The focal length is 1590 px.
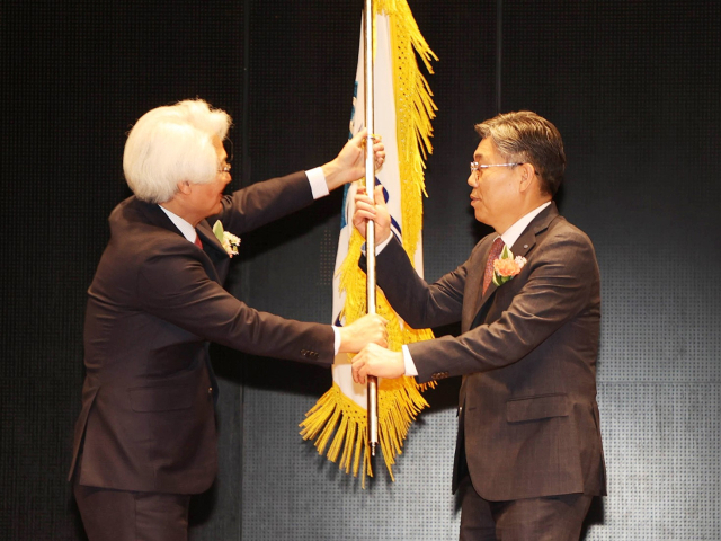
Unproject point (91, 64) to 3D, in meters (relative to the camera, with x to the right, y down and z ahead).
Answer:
(-1.32, -1.01, 7.80)

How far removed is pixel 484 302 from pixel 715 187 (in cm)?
285

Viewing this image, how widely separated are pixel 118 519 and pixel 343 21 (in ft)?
12.1

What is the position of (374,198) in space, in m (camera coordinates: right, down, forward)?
(0.05, -0.26, 5.80)

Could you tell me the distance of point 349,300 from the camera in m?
6.30

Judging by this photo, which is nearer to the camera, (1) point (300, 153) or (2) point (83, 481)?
(2) point (83, 481)

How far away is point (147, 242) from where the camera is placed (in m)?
4.83

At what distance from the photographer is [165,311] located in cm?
481

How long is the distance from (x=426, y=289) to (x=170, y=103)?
7.75 ft

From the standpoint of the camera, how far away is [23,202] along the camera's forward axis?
783 centimetres

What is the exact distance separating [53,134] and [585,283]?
3736 millimetres

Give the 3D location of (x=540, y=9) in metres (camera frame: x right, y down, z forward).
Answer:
(0.87, -1.26, 7.68)

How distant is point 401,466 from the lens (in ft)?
25.0

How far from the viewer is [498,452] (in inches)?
187

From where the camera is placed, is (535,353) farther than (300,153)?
No

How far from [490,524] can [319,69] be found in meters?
3.28

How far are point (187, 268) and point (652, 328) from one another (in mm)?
3371

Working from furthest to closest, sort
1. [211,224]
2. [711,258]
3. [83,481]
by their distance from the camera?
[711,258]
[211,224]
[83,481]

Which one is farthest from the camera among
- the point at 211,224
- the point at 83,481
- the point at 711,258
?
the point at 711,258

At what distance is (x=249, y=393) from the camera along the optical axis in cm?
770

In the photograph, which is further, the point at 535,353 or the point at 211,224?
the point at 211,224

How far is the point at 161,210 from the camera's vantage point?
5062 mm

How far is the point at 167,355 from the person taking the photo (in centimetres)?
488
